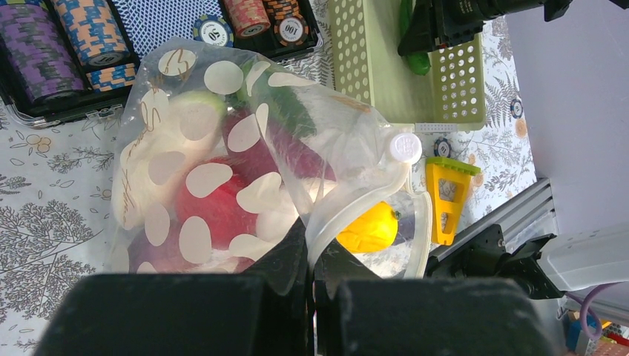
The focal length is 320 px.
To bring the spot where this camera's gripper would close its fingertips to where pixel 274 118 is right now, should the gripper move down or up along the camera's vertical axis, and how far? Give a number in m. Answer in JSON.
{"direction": "up", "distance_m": 0.052}

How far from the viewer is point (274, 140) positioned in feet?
0.546

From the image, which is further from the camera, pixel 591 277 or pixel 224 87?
pixel 591 277

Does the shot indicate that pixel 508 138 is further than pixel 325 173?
Yes

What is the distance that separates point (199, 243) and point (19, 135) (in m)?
0.215

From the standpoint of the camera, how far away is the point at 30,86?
24.2cm

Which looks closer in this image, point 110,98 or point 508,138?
point 110,98

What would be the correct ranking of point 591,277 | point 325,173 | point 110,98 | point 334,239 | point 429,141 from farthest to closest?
point 429,141 > point 591,277 > point 110,98 > point 325,173 > point 334,239

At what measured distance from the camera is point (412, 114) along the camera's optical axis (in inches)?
19.51

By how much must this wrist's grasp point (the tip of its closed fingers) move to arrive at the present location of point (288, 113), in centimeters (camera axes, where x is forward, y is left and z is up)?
(1.4, 1.2, 5.4)

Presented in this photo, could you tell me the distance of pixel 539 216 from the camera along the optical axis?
682 millimetres

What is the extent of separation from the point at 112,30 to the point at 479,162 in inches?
22.62

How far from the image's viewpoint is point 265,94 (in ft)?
0.614

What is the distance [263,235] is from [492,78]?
600 mm

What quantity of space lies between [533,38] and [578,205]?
1.175 ft

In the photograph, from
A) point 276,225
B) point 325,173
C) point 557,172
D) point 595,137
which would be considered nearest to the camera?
point 325,173

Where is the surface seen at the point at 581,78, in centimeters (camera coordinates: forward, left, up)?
(58.5, -49.3, 19.0)

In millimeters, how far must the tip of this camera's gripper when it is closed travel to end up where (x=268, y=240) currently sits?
40

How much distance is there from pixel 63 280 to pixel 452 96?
1.746ft

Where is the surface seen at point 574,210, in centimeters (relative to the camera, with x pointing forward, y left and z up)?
(67.9, -55.6, -6.2)

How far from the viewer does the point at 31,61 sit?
0.240 meters

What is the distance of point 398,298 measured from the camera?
0.108 ft

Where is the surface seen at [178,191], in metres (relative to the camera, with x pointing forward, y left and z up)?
(0.208, 0.090, -0.007)

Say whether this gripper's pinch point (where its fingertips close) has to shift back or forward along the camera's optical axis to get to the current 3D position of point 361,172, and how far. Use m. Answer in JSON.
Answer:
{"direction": "back", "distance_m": 0.021}

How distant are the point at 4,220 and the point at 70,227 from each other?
0.147ft

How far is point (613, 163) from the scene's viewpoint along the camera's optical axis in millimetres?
594

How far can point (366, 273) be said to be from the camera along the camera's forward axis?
82 millimetres
